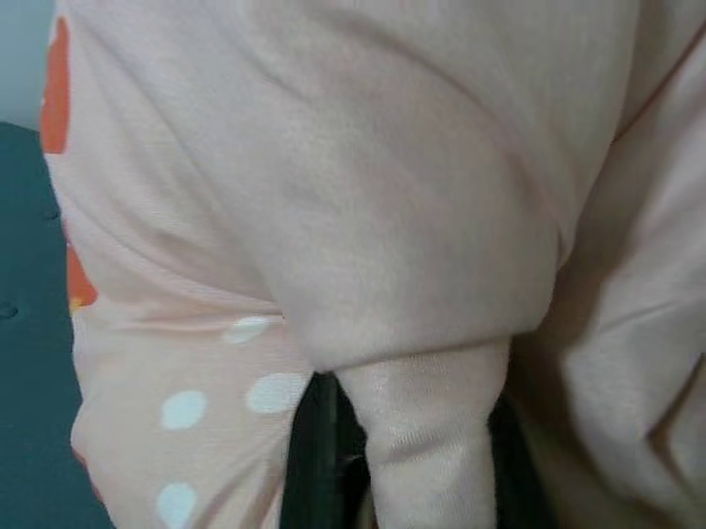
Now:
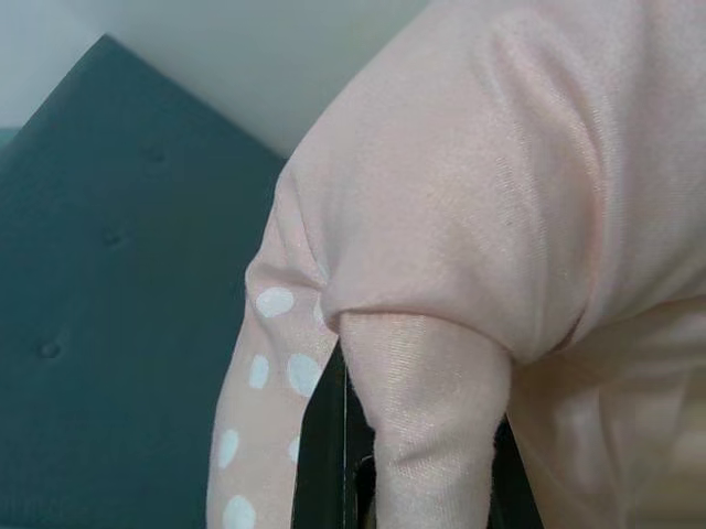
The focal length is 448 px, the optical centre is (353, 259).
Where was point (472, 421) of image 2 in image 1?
moved
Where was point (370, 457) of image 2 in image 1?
on the gripper
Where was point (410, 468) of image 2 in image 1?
moved
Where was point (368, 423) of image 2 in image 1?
on the gripper
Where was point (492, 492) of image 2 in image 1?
on the gripper
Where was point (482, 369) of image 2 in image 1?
moved
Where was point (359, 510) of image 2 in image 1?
on the gripper
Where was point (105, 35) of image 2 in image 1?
out of view
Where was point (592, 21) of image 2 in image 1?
out of view
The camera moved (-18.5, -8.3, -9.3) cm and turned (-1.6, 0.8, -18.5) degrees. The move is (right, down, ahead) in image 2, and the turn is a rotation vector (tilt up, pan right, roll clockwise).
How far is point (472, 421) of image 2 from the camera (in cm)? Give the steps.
Same point in image 1: it moved, so can't triangulate
Depth by eye: about 6.3 cm
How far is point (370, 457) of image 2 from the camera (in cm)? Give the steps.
Same point in image 1: it moves with the camera, so can't triangulate
Depth by eye: about 6.6 cm
